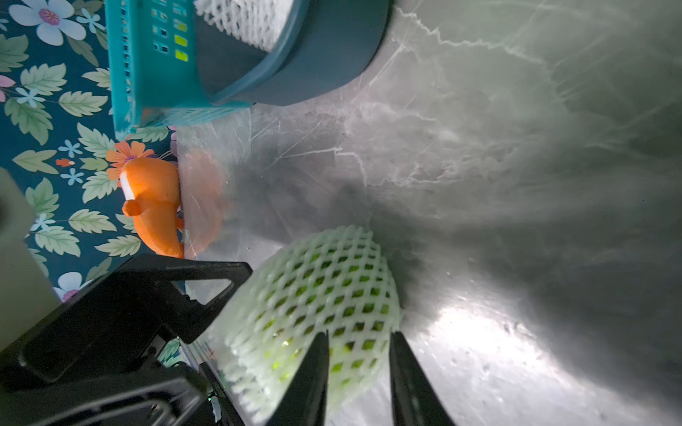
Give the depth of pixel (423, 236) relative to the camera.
5.4 inches.
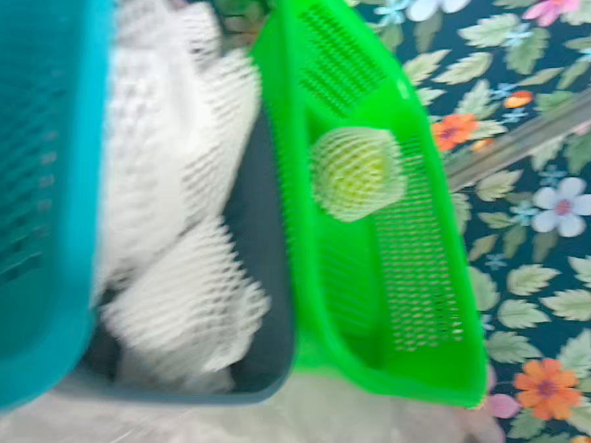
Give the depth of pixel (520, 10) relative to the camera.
22.0 inches.
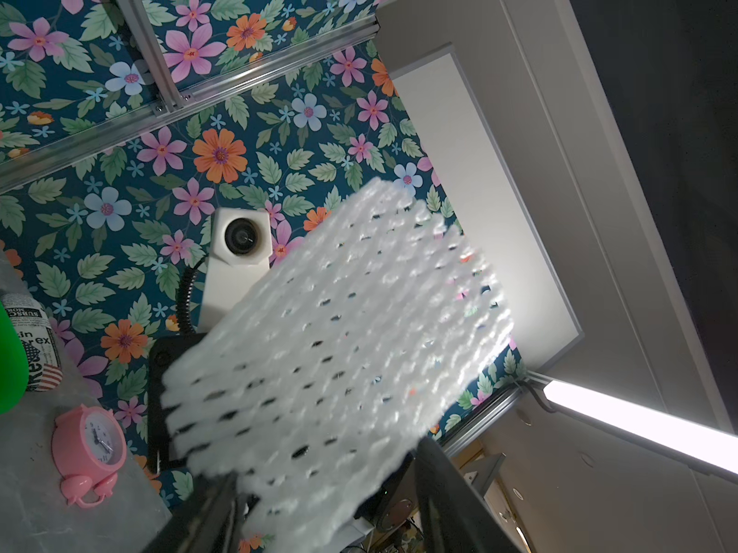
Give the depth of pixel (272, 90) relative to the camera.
28.3 inches.
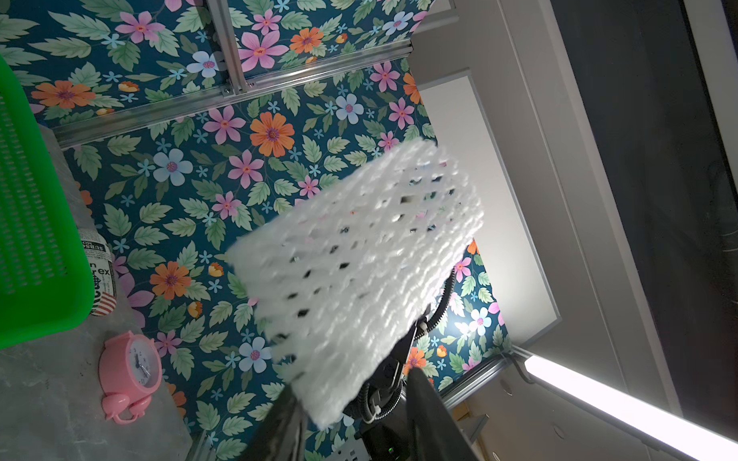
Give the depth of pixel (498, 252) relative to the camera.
38.5 inches.
